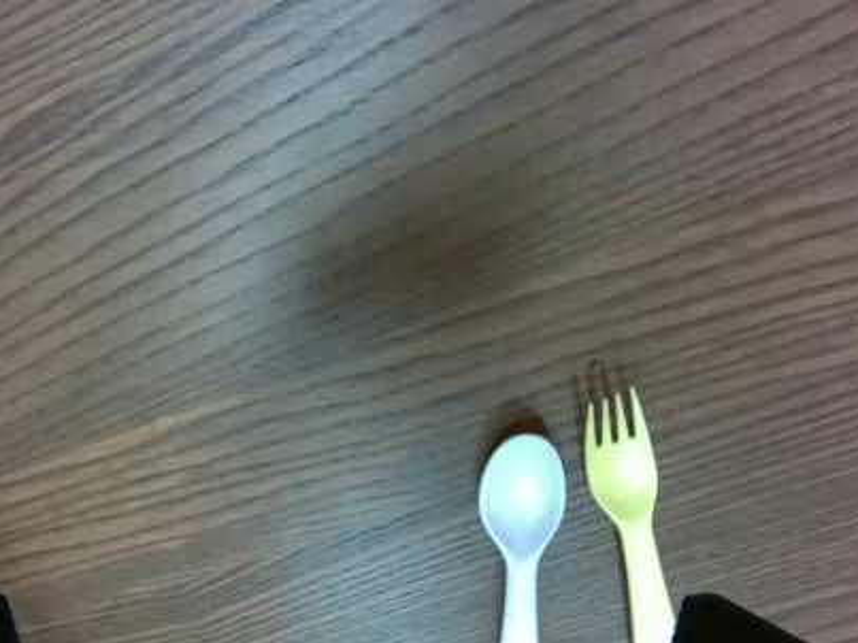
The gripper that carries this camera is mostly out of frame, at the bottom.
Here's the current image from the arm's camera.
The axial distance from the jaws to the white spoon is 149mm.
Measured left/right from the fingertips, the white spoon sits 71mm to the right.
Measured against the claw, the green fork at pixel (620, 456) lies right.
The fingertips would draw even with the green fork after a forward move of 151mm.
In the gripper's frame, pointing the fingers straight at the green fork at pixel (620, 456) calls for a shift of 107mm to the right and 62mm down.
